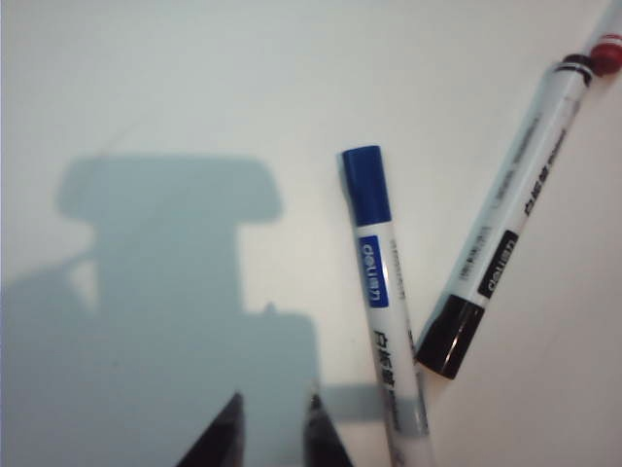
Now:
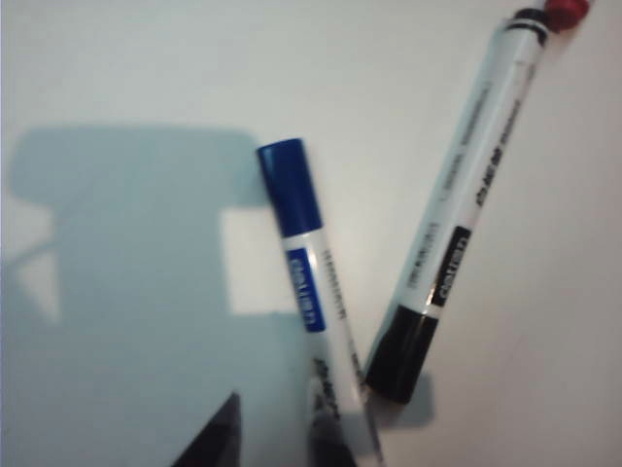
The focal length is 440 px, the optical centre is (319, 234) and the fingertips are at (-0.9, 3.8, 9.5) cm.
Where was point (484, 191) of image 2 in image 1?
[531, 202]
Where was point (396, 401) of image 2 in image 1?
[443, 375]
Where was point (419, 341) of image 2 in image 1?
[467, 326]
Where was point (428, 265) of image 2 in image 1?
[479, 261]
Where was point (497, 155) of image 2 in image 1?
[544, 173]
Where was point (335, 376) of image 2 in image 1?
[393, 347]
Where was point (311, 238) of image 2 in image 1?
[381, 229]
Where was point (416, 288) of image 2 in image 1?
[467, 280]
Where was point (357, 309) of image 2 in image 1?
[414, 294]
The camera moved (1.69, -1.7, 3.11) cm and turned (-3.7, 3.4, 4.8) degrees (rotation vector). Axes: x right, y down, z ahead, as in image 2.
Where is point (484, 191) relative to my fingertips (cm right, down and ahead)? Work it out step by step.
In image 1: (531, 202)
Lens distortion: small
Without the rotation = (531, 202) rotated by (3.7, -3.4, -4.8) degrees = (497, 158)
Disparity in y = 158 - 191 = -33 px
Pixels from centre = 158 - 234 = -76 px
Depth = (focal length · move down - pixels from centre · move ahead) / disparity = (440 · (-1.7) - (-76) · 3.11) / (-33) = (-748 - (-236.36)) / (-33) = -511.64 / (-33) = 15.5 cm
Right of the camera = (x - centre x) · depth / focal length = (484 - 319) · 15.5 / 440 = 5.8 cm
Down from the camera = (y - centre y) · depth / focal length = (191 - 234) · 15.5 / 440 = -1.5 cm
From the fingertips = (right, down, depth) - fingertips = (5.8, -1.5, 15.5) - (-0.9, 3.8, 9.5) = (6.7, -5.3, 6.0) cm
Between the fingers? no
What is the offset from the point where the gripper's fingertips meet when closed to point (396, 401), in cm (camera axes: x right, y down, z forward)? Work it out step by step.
In image 1: (443, 375)
Lens distortion: small
Without the rotation = (443, 375) rotated by (3.7, -3.4, -4.8) degrees = (423, 333)
Disparity in y = 333 - 401 = -68 px
Pixels from centre = 333 - 234 = 99 px
Depth = (focal length · move down - pixels from centre · move ahead) / disparity = (440 · (-1.7) - 99 · 3.11) / (-68) = (-748 - 307.89) / (-68) = -1055.89 / (-68) = 15.5 cm
Right of the camera = (x - centre x) · depth / focal length = (396 - 319) · 15.5 / 440 = 2.7 cm
Down from the camera = (y - centre y) · depth / focal length = (401 - 234) · 15.5 / 440 = 5.9 cm
From the fingertips = (right, down, depth) - fingertips = (2.7, 5.9, 15.5) - (-0.9, 3.8, 9.5) = (3.6, 2.1, 6.0) cm
Between the fingers? no
